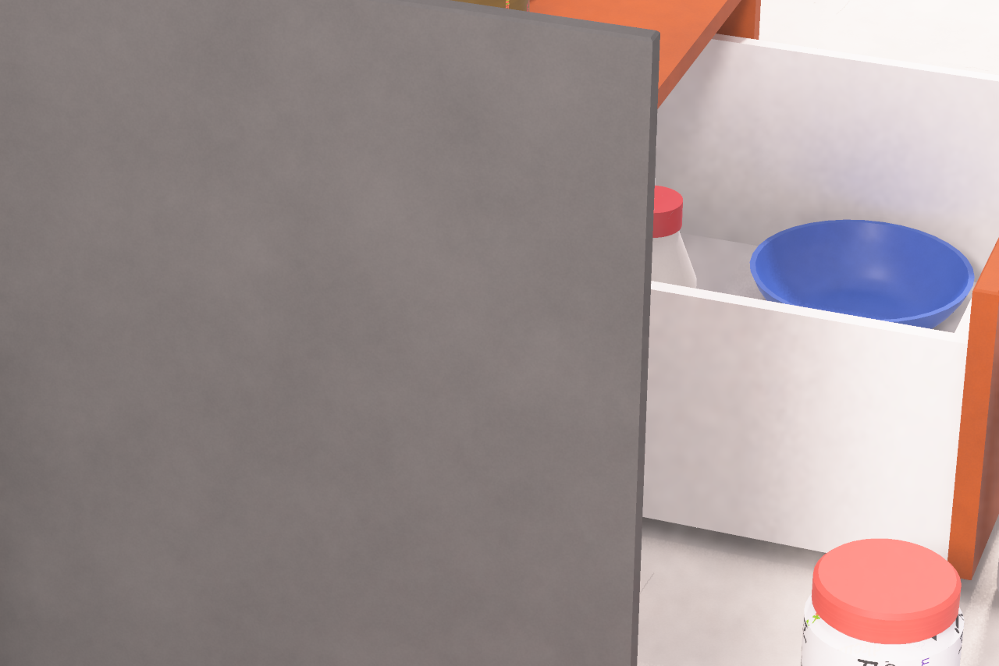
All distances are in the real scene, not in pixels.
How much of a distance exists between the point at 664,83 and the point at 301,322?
0.526 m

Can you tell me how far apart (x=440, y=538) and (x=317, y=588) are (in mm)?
55

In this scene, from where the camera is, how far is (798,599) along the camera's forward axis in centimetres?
143.3

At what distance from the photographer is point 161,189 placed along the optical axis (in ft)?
3.363

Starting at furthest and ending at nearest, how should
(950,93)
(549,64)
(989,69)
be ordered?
1. (989,69)
2. (950,93)
3. (549,64)

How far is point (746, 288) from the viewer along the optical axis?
167.5 centimetres

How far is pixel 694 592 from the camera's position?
1437 mm

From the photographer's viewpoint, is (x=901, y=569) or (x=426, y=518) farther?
(x=901, y=569)

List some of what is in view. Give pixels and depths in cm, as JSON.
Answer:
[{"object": "bowl", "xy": [864, 271], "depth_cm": 167.3}]

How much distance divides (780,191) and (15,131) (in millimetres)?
737

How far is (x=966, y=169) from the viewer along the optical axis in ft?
5.431

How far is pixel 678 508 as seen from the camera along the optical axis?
1.465 meters

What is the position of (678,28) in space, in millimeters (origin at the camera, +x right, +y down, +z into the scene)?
(92, -156, 1578)

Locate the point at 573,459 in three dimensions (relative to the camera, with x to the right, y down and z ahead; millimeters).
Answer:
(24, 42, 1018)

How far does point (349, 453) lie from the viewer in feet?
3.439

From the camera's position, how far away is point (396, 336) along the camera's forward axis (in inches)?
40.14

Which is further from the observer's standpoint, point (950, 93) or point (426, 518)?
point (950, 93)

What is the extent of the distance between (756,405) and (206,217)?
46.1 cm
